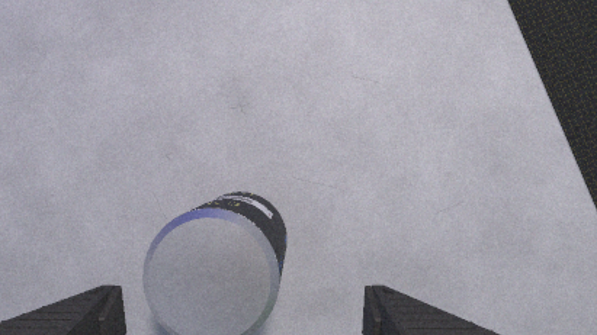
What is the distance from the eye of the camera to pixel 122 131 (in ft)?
1.158

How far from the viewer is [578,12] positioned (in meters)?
1.047

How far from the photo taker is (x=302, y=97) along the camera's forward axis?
35.1cm

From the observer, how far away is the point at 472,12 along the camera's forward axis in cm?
34.9

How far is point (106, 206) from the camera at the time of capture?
0.354 meters

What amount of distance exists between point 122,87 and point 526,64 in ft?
0.944

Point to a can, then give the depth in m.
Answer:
(217,270), 0.232 m

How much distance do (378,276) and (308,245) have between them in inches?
2.07

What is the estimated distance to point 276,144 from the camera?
0.352 m

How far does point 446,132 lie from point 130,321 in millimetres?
263

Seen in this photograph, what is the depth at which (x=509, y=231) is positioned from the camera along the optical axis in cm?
35.2

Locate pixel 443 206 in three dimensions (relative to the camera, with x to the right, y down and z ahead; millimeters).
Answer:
(100, 27, 352)

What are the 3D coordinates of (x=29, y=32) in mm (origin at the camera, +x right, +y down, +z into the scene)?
(-201, -101, 352)

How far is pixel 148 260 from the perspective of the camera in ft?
0.765
